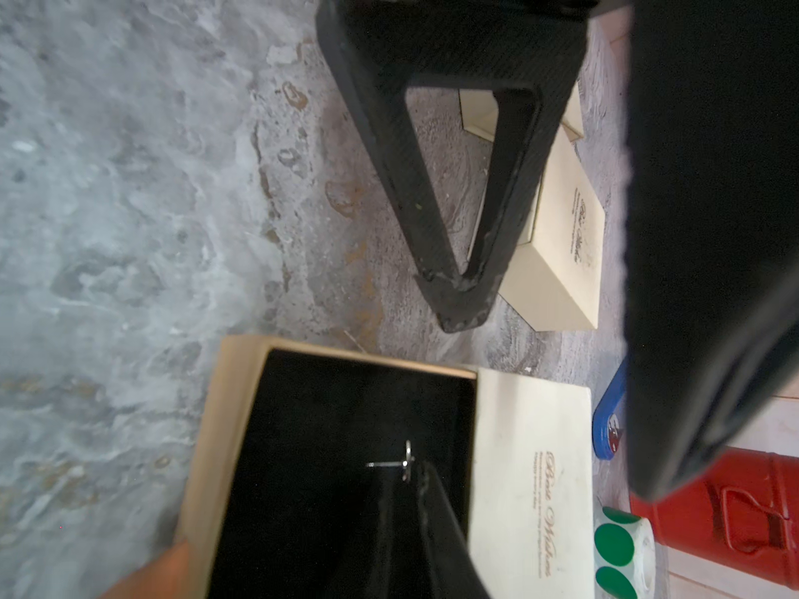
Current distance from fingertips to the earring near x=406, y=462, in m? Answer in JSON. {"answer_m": 0.006}
